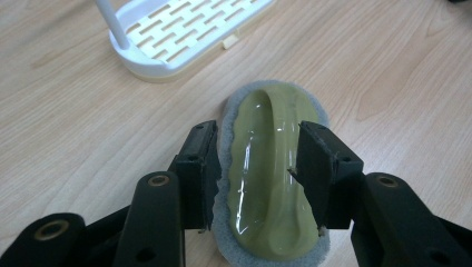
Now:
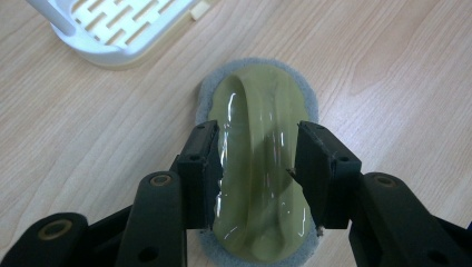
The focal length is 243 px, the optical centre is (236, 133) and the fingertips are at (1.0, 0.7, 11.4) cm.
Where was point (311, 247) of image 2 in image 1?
[322, 253]
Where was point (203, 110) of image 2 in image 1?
[229, 119]
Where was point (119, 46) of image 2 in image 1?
[163, 61]
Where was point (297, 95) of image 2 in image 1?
[313, 109]
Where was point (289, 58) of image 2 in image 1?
[304, 85]
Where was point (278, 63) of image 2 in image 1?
[296, 86]
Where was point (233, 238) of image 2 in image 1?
[251, 231]
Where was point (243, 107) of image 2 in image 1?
[266, 116]
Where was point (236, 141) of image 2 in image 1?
[259, 146]
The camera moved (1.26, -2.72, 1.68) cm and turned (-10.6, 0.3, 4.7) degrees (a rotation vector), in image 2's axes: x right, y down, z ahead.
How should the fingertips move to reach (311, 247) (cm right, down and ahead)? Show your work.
Same point in image 1: (322, 253)
Lens distortion: small
Without the rotation = (322, 253) rotated by (10.6, -0.3, -4.7) degrees = (322, 194)
Parallax in y = 194 - 247 = -53 px
Pixels from centre = 194 - 133 = 61 px
Depth = (focal length * move down - pixels from centre * move ahead) / parallax = (243 * (-2.72) - 61 * 1.68) / (-53) = (-660.96 - 102.48) / (-53) = -763.44 / (-53) = 14.4 cm
Right of the camera = (x - centre x) * depth / focal length = (311 - 236) * 14.4 / 243 = 4.4 cm
Down from the camera = (y - centre y) * depth / focal length = (247 - 133) * 14.4 / 243 = 6.8 cm
Offset = (right, down, depth) - fingertips = (4.4, 6.8, 14.4) - (1.0, 0.7, 11.4) = (3.4, 6.1, 3.0) cm
Between the fingers? no
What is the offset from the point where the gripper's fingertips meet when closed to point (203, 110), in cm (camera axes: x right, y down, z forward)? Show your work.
Same point in image 1: (229, 119)
Lens distortion: small
Without the rotation = (229, 119) rotated by (10.6, -0.3, -4.7) degrees = (224, 74)
Parallax in y = 74 - 110 = -36 px
Pixels from centre = 74 - 133 = -59 px
Depth = (focal length * move down - pixels from centre * move ahead) / parallax = (243 * (-2.72) - (-59) * 1.68) / (-36) = (-660.96 - (-99.12)) / (-36) = -561.84 / (-36) = 15.6 cm
Right of the camera = (x - centre x) * depth / focal length = (203 - 236) * 15.6 / 243 = -2.1 cm
Down from the camera = (y - centre y) * depth / focal length = (110 - 133) * 15.6 / 243 = -1.5 cm
Offset = (right, down, depth) - fingertips = (-2.1, -1.5, 15.6) - (1.0, 0.7, 11.4) = (-3.1, -2.2, 4.2) cm
Between the fingers? no
